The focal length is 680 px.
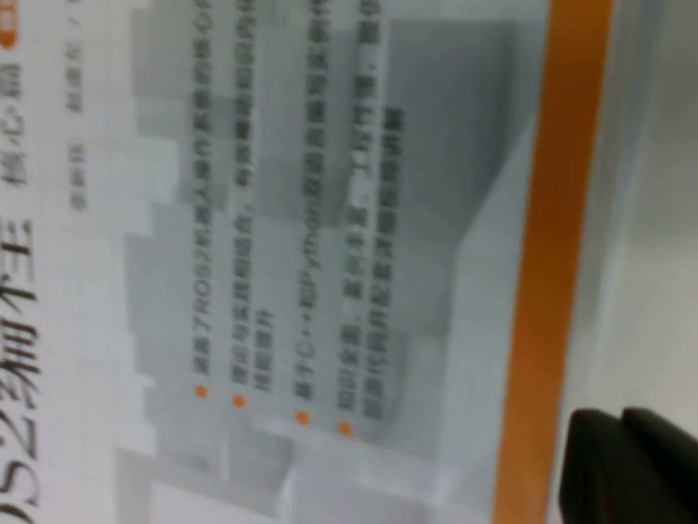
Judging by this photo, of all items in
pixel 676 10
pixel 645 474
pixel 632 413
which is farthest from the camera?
pixel 676 10

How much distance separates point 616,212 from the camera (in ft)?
0.56

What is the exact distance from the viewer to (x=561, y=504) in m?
0.12

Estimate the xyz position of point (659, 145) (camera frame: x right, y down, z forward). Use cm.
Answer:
(7.5, -2.8, 16.7)

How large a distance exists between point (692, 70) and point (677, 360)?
0.230 ft

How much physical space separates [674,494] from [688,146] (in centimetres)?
10.3

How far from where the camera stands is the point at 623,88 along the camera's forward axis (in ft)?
0.54

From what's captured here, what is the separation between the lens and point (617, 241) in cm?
17.2

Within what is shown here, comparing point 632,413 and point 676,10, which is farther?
point 676,10

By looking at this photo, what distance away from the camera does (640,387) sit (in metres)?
0.17

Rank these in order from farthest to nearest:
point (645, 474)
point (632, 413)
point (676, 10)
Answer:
point (676, 10), point (632, 413), point (645, 474)

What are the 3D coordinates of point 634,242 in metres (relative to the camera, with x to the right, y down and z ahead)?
(0.071, -0.005, 0.171)

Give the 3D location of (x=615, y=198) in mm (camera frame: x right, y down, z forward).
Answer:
(66, -16, 171)

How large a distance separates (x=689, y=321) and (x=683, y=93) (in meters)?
0.06

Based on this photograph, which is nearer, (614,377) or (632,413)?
(632,413)

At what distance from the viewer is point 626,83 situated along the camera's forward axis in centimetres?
16.5

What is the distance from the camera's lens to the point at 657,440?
0.10m

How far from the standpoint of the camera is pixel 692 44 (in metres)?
0.16

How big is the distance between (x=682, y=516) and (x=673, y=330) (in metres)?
0.10

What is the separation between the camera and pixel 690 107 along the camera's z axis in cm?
16.4

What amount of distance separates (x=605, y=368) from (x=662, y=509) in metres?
0.10

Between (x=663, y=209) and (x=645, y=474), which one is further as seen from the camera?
(x=663, y=209)
